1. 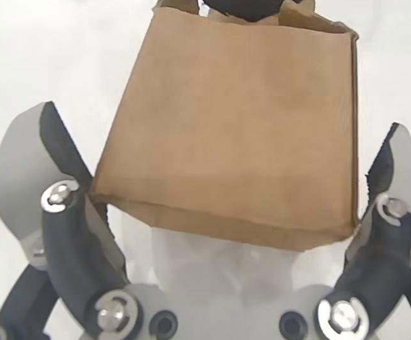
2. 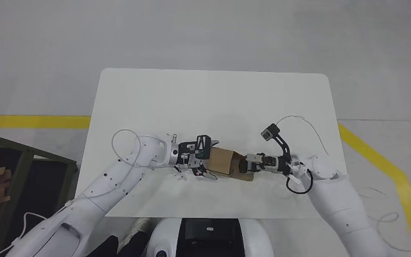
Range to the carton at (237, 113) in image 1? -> Around 0.103 meters
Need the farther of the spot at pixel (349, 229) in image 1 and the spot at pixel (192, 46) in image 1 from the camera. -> The spot at pixel (192, 46) in image 1
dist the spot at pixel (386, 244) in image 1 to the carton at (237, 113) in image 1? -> Around 0.058 meters
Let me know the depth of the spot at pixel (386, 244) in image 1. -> Around 0.075 meters
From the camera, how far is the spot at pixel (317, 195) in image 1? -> Around 0.092 meters
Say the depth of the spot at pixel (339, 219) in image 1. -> Around 0.090 meters
